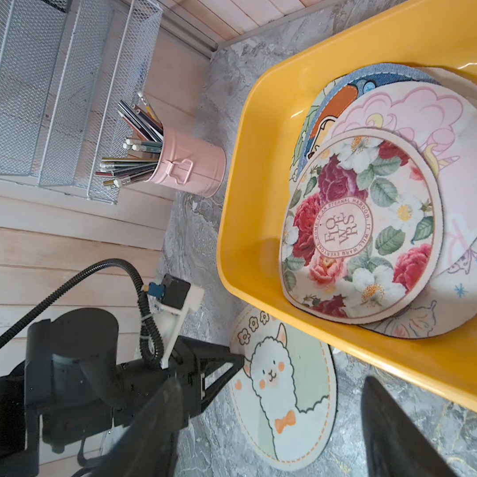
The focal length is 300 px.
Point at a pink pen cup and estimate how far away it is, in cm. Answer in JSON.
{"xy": [191, 164], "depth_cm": 48.0}
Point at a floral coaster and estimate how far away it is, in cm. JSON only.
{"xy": [362, 234], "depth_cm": 27.6}
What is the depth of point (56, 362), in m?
0.234
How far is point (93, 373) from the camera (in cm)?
24.2
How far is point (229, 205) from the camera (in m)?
0.377
